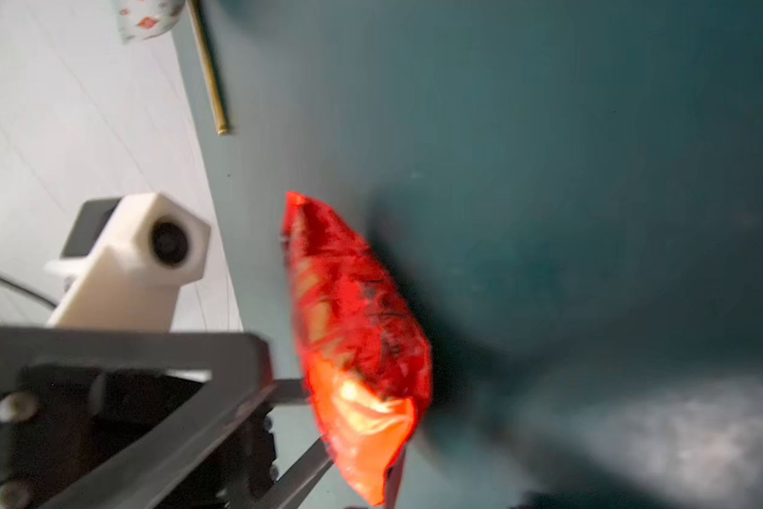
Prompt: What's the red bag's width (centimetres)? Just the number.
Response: 3.4

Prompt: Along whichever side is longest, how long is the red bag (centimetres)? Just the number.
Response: 8.1

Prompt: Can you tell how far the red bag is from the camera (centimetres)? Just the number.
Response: 10.3

